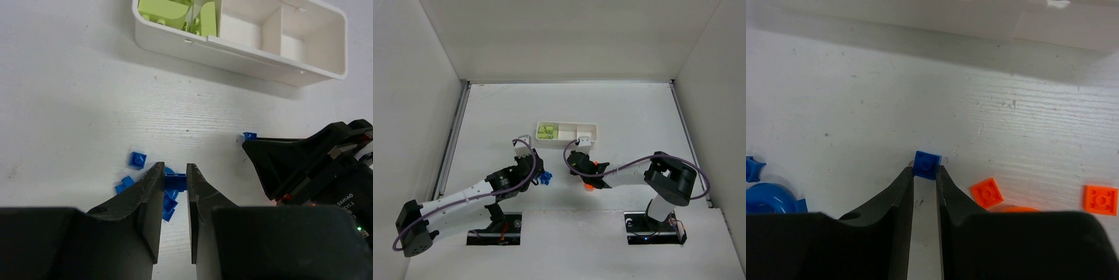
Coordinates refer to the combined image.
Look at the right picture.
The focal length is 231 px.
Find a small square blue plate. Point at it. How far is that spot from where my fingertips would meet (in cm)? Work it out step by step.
Where the fingertips would meet: at (925, 171), depth ≈ 14.9 cm
Small square blue plate: at (927, 164), depth ≈ 15.1 cm
Forward = object depth − fingertip depth = 15.1 − 14.9 = 0.2 cm
Right of the fingertips ≈ 0.1 cm
Down from the fingertips ≈ -0.4 cm
Distance = √(forward² + right² + down²) = √(0.2² + 0.1² + (-0.4)²) = 0.5 cm
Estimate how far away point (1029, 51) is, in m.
0.147
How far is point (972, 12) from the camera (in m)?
0.119
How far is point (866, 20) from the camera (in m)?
0.167
